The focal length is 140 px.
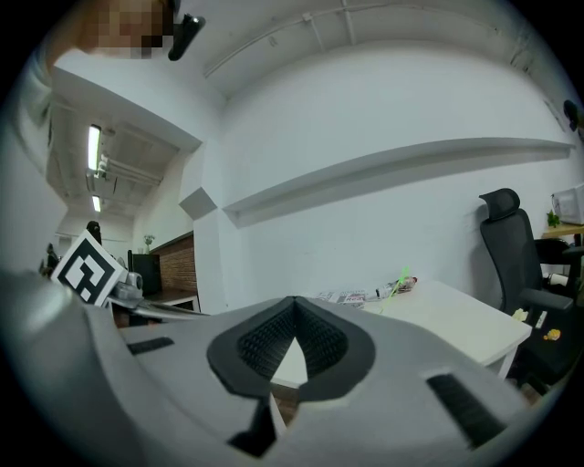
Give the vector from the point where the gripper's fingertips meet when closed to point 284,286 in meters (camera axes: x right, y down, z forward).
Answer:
(-0.053, 0.333, 0.805)

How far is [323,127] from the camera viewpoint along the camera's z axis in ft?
2.488

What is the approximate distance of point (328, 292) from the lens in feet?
2.528

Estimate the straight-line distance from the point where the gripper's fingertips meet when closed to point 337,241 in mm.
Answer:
755

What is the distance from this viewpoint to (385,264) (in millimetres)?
682

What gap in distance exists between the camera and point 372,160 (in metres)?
0.679

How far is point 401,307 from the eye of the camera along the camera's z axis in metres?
0.434

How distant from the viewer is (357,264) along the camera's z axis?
0.747 meters

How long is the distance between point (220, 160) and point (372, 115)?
4.143 feet

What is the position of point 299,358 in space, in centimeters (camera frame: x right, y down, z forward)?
(1.9, 35.9, 30.4)

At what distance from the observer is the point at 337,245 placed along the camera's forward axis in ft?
2.648

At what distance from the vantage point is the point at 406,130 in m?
0.549

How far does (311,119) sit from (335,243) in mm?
871

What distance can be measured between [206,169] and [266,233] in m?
0.733

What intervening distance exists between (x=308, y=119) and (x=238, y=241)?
1.080 m

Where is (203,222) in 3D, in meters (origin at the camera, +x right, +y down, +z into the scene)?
(-0.789, -0.079, 1.084)

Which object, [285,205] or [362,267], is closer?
[362,267]

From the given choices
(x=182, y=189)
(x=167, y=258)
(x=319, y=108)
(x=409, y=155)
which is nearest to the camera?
(x=409, y=155)

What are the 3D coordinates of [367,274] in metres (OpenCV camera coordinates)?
(0.426, 0.247, 0.717)

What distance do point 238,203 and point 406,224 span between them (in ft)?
3.742

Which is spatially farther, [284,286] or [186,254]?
[186,254]

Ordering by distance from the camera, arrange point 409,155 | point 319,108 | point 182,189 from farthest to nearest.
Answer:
point 182,189 > point 319,108 > point 409,155

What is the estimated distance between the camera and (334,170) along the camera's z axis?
758 millimetres

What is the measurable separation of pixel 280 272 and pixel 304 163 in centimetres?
72.8

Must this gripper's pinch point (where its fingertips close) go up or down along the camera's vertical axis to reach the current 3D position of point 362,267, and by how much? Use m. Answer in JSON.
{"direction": "down", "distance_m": 0.158}

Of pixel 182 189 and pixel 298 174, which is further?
pixel 182 189

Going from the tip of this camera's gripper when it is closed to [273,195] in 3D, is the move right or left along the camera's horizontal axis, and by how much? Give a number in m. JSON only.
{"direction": "left", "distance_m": 0.136}
